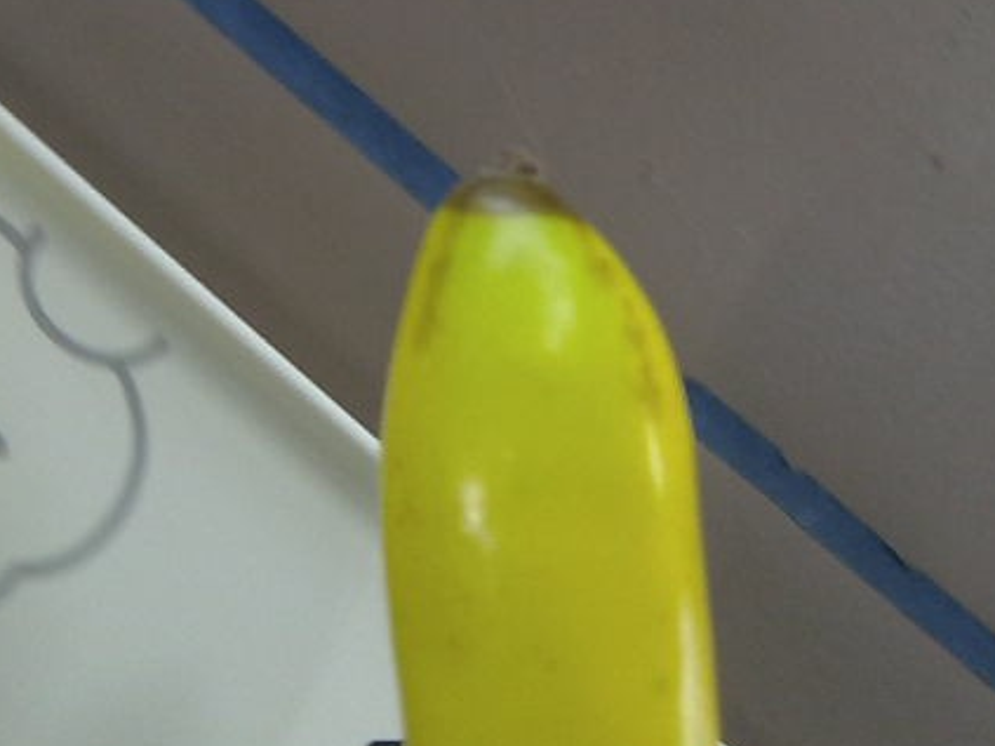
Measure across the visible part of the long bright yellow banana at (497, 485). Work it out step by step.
Physical span ≈ 4.0 cm
Edges: (385, 496), (694, 467)
Span in the image = √((694 - 385)² + (496 - 467)²) = 310 px
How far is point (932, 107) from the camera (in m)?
0.254
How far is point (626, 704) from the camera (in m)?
0.122
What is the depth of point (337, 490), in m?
0.211
